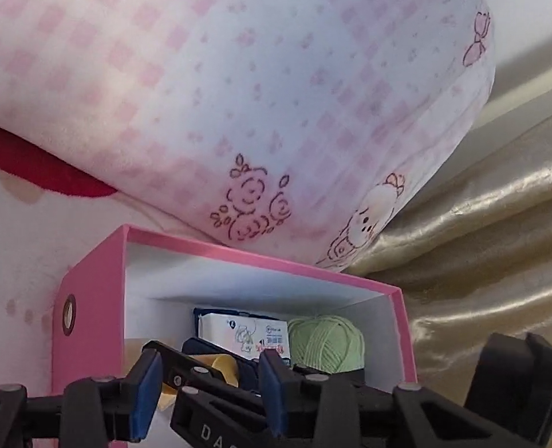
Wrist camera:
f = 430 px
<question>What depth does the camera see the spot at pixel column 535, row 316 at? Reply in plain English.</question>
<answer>Seen from the camera, the spot at pixel column 535, row 316 lies at a depth of 54.7 centimeters.</answer>
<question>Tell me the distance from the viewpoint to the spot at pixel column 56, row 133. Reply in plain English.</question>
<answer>The estimated depth of the spot at pixel column 56, row 133 from the camera is 23.7 centimeters.</answer>
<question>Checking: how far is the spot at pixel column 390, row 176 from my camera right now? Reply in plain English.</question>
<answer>The estimated depth of the spot at pixel column 390, row 176 from the camera is 44.3 centimeters.</answer>
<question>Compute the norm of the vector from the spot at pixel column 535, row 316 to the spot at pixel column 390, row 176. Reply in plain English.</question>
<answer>Measured in 3D, the distance from the spot at pixel column 535, row 316 to the spot at pixel column 390, row 176 is 34.2 centimeters.</answer>
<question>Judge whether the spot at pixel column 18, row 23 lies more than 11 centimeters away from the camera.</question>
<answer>Yes</answer>
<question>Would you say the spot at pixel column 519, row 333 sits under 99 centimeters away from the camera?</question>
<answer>Yes</answer>
